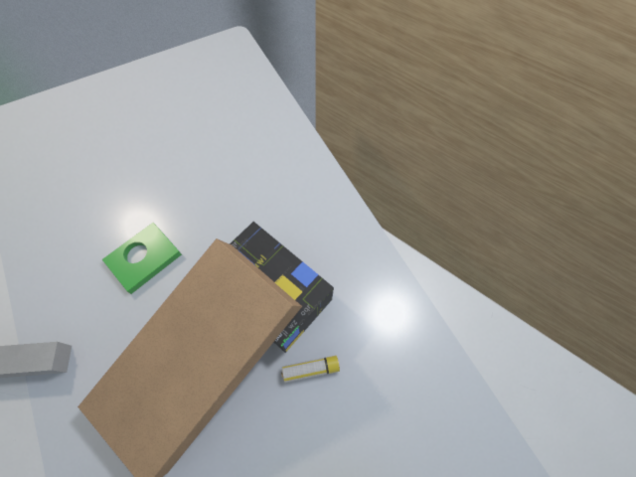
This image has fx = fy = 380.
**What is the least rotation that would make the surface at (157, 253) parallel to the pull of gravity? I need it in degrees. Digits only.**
90

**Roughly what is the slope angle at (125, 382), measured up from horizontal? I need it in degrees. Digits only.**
17

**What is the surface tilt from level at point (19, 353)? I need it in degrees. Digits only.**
0

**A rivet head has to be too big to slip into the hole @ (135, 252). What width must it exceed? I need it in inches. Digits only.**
0.9

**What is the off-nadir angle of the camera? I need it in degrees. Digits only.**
25

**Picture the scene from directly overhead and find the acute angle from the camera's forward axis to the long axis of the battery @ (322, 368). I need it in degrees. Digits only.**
78

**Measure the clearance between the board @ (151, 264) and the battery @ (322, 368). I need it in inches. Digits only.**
6.1

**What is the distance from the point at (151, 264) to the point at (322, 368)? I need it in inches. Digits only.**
7.7

